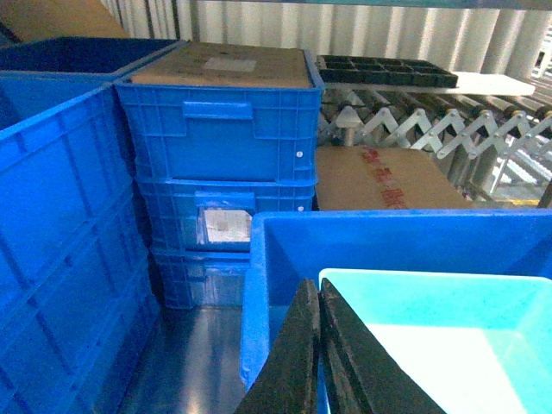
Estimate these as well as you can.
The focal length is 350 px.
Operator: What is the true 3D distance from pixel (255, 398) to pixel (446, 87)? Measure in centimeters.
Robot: about 137.6 centimetres
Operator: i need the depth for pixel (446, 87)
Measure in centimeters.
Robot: about 121.4 centimetres
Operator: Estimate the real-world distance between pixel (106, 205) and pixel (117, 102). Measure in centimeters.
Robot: about 16.3 centimetres
